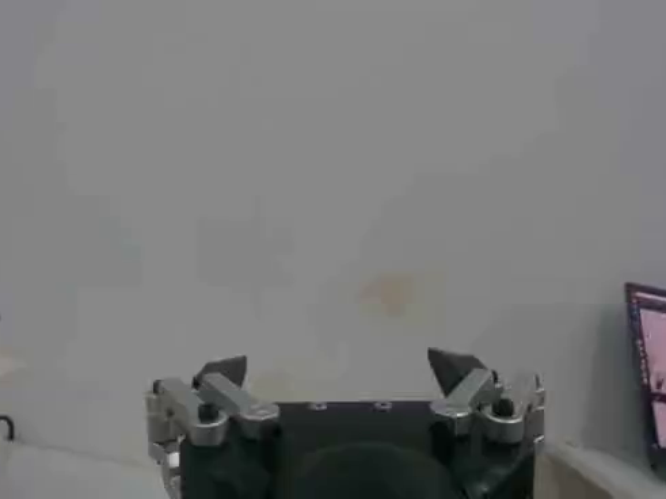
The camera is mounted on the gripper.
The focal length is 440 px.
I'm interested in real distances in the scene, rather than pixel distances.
[INFO] point-to-point distance the spot at pixel (x=76, y=54)–the spot at pixel (x=87, y=440): 59.5 centimeters.
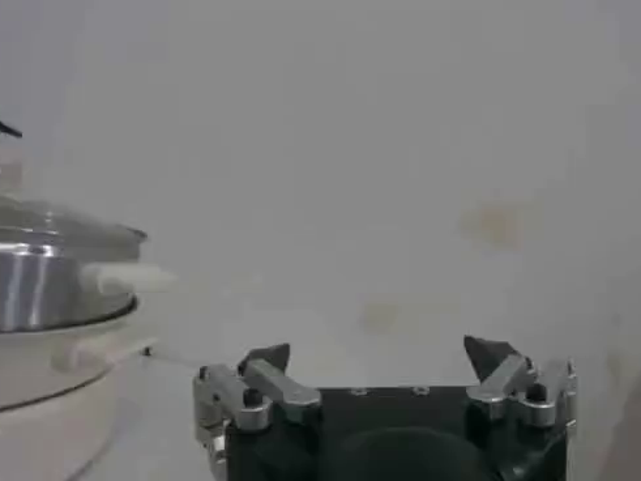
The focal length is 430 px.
[INFO] point-to-point distance the spot at pixel (x=299, y=24)–the spot at pixel (x=90, y=413): 59.8 centimeters.
